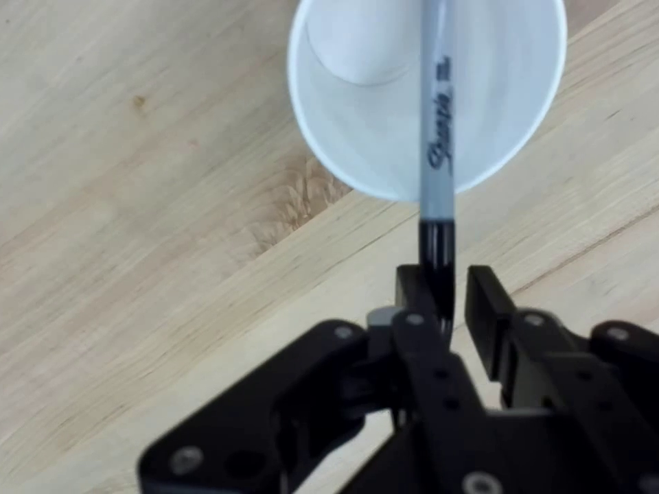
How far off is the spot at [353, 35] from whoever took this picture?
24.5cm
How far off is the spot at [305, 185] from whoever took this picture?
29.3cm
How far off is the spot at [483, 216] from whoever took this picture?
32.0cm
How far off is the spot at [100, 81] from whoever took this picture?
24.9cm
